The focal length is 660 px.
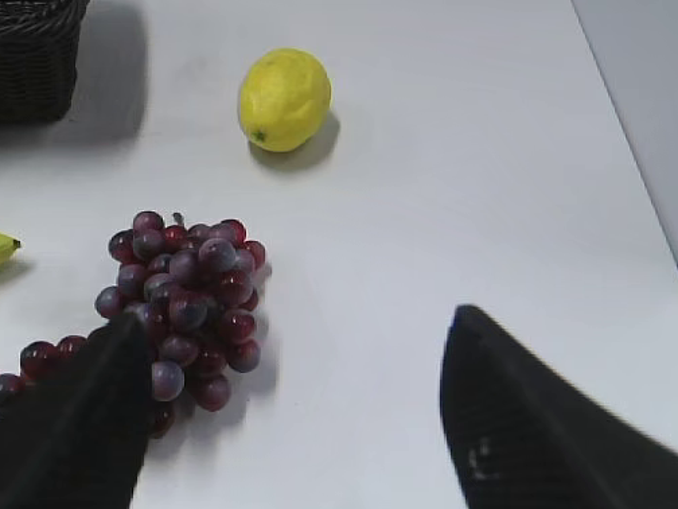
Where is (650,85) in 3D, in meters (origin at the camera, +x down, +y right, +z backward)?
(-0.121, 0.222, -0.481)

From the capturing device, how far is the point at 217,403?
1.055 ft

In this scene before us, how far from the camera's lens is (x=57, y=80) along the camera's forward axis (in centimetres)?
41.3

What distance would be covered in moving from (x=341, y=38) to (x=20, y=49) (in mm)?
254

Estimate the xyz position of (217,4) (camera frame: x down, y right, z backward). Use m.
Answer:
(-0.211, -0.103, -0.547)

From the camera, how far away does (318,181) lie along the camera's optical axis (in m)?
0.446

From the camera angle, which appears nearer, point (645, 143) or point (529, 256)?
point (529, 256)

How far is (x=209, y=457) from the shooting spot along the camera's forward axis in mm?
333

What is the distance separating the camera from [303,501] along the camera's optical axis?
32.6 cm

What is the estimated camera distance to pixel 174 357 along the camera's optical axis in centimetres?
30.0

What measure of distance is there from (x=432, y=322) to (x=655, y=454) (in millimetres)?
313

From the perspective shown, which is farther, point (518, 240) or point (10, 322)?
point (518, 240)

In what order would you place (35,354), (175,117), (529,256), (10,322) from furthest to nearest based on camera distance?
(175,117) → (529,256) → (10,322) → (35,354)

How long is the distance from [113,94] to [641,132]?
38.5 centimetres

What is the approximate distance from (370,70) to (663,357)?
28.8 cm

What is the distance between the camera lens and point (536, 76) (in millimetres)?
535

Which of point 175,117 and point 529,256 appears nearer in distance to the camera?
point 529,256

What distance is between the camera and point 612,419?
87 mm

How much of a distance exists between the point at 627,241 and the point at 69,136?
0.380 metres

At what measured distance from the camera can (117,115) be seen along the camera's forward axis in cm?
46.2

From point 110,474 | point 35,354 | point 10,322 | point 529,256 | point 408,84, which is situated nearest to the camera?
point 110,474

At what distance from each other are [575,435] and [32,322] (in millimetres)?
345

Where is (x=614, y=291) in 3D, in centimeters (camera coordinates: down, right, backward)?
(2.2, 16.9, -41.9)
